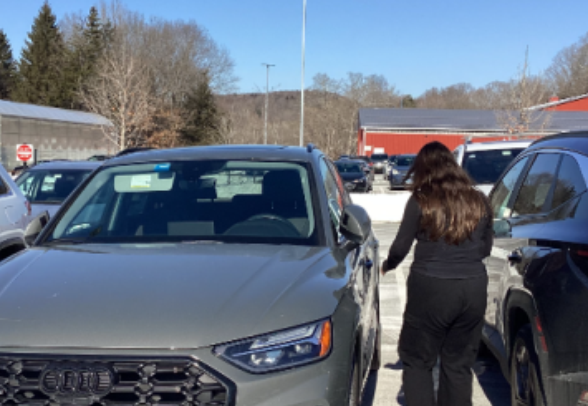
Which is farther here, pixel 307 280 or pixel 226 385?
pixel 307 280

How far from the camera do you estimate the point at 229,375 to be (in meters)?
2.87

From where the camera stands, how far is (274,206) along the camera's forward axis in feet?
14.8

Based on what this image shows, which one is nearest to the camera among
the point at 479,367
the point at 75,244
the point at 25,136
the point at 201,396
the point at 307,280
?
the point at 201,396

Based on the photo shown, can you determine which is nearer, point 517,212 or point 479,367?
point 517,212

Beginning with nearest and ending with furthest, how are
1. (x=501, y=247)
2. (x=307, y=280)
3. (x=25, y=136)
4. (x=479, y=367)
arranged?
(x=307, y=280) → (x=501, y=247) → (x=479, y=367) → (x=25, y=136)

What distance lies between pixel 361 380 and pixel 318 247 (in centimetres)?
72

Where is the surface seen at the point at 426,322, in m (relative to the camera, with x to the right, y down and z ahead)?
(0.73, 0.67, 4.46)

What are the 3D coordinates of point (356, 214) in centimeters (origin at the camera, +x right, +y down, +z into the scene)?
(36, 7, 457)

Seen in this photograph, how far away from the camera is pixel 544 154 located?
5330 millimetres

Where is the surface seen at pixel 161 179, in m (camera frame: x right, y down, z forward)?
(-0.80, -0.14, 4.73)

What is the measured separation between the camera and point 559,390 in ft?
12.0

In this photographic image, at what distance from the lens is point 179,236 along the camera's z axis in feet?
14.1

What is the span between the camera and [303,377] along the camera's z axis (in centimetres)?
298

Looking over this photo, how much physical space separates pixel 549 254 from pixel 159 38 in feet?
253

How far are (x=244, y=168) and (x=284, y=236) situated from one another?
67 centimetres

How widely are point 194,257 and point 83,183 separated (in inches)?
53.6

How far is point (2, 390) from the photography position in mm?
2868

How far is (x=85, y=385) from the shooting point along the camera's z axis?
9.31 feet

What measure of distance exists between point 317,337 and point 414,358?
1.59m

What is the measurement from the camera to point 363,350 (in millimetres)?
3944

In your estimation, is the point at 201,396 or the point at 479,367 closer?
the point at 201,396

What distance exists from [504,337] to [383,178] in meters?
49.6
